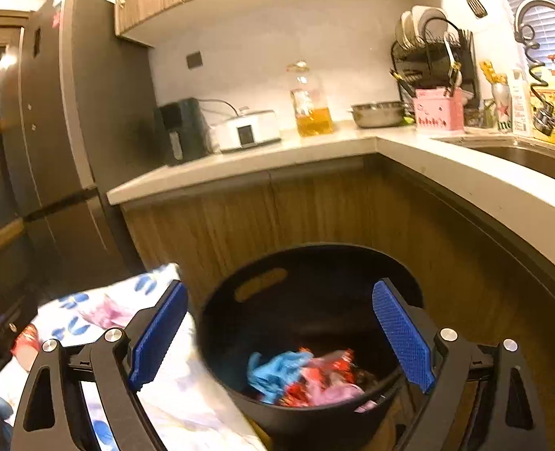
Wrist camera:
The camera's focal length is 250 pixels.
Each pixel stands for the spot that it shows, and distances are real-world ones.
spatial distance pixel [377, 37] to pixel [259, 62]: 64 centimetres.
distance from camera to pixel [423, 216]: 48 centimetres.
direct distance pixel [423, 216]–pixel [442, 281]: 15 centimetres.
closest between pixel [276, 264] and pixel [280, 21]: Pixel [276, 264].
